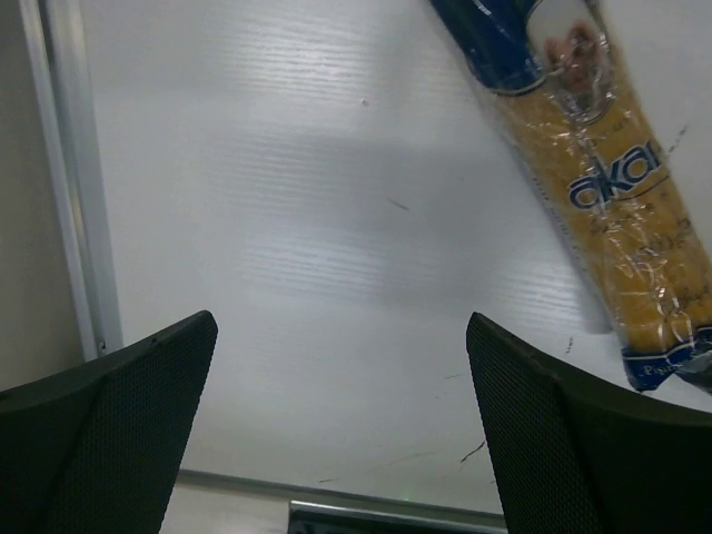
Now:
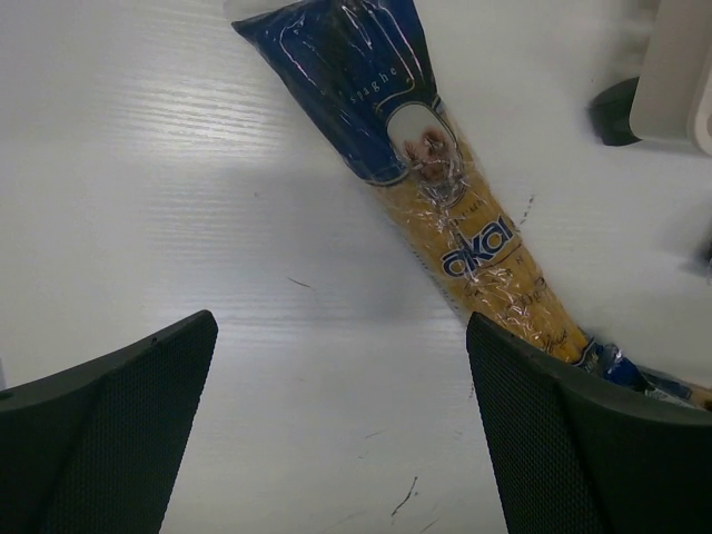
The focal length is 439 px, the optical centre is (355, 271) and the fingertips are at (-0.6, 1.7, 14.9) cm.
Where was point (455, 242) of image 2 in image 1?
[589, 167]
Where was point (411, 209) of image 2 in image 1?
[541, 125]
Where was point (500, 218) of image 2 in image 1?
[648, 142]
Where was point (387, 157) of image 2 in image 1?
[522, 60]
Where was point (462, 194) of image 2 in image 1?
[606, 108]
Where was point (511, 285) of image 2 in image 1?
[649, 223]
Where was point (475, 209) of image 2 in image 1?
[620, 128]
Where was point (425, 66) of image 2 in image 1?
out of view
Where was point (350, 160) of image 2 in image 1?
[477, 64]
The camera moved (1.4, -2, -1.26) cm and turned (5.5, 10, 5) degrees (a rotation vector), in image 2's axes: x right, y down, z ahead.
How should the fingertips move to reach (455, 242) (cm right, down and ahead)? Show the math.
Match in image 1: (589, 167)
Lens distortion: small
Without the rotation = (589, 167) rotated by (-5.5, -10, -5) degrees = (488, 201)
Shift in y = 201 - 242 = -41 px
Pixels from centre = 201 - 271 = -70 px
Depth = (focal length * move down - pixels from centre * move ahead) / shift = (439 * (-2) - (-70) * (-1.26)) / (-41) = (-878 - 88.2) / (-41) = -966.2 / (-41) = 23.6 cm
Right of the camera = (x - centre x) * depth / focal length = (455 - 355) * 23.6 / 439 = 5.4 cm
Down from the camera = (y - centre y) * depth / focal length = (242 - 271) * 23.6 / 439 = -1.6 cm
Offset = (right, down, depth) - fingertips = (5.4, -1.6, 23.6) - (-0.6, 1.7, 14.9) = (6.0, -3.3, 8.7) cm
Would closing now pinch that exact spot? no
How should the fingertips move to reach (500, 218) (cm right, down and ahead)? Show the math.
Match in image 1: (648, 142)
Lens distortion: small
Without the rotation = (648, 142) rotated by (-5.5, -10, -5) degrees = (534, 177)
Shift in y = 177 - 218 = -41 px
Pixels from centre = 177 - 271 = -94 px
Depth = (focal length * move down - pixels from centre * move ahead) / shift = (439 * (-2) - (-94) * (-1.26)) / (-41) = (-878 - 118.44) / (-41) = -996.44 / (-41) = 24.3 cm
Right of the camera = (x - centre x) * depth / focal length = (500 - 355) * 24.3 / 439 = 8.0 cm
Down from the camera = (y - centre y) * depth / focal length = (218 - 271) * 24.3 / 439 = -2.9 cm
Offset = (right, down, depth) - fingertips = (8.0, -2.9, 24.3) - (-0.6, 1.7, 14.9) = (8.6, -4.6, 9.4) cm
Would closing now pinch that exact spot? no
